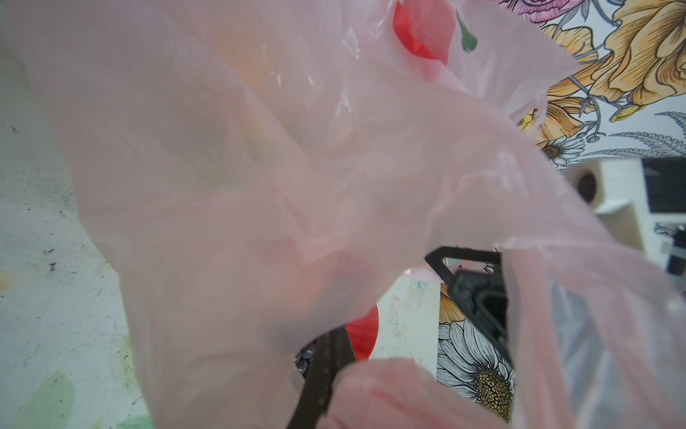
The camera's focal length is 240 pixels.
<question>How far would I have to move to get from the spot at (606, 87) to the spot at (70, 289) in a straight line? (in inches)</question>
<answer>It comes to 31.6 inches.</answer>
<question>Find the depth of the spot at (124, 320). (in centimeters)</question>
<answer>Roughly 19.4 centimeters from the viewpoint.</answer>
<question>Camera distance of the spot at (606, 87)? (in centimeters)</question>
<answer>Somewhere near 45.3 centimeters.</answer>
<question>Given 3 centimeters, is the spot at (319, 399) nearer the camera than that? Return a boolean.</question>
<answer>False</answer>
